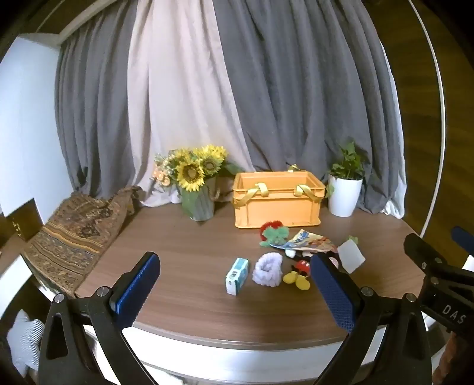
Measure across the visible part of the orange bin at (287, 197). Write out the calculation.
Physical size ≈ 28.8 cm
Edges: (232, 200), (323, 197)
Size in pixels = √((323 - 232)² + (200 - 197)²) = 91 px
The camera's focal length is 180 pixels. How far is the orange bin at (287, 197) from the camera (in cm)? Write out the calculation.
Depth = focal length · physical size / size in pixels = 180 · 28.8 / 91 = 57.0 cm
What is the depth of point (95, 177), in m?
0.777
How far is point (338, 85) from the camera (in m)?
0.519
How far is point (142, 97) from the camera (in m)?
0.615
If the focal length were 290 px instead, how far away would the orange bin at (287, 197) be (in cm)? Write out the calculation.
Depth = focal length · physical size / size in pixels = 290 · 28.8 / 91 = 91.8 cm
